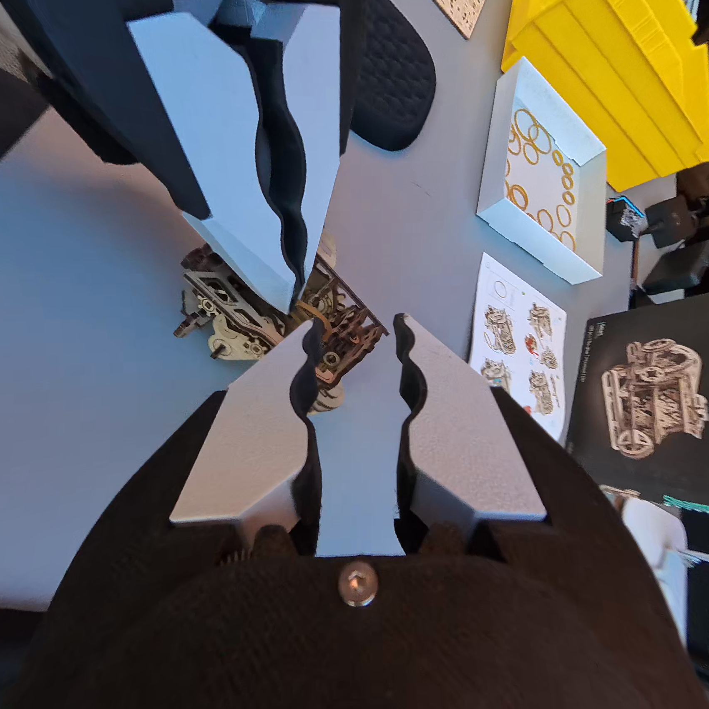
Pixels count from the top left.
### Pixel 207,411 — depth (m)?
About 0.088 meters

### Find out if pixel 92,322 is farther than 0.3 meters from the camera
No

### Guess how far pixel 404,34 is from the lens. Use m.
About 0.280 meters

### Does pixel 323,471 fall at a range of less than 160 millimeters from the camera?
No

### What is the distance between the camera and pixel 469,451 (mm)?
About 75 millimeters

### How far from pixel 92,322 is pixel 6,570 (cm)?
About 11.1 centimeters

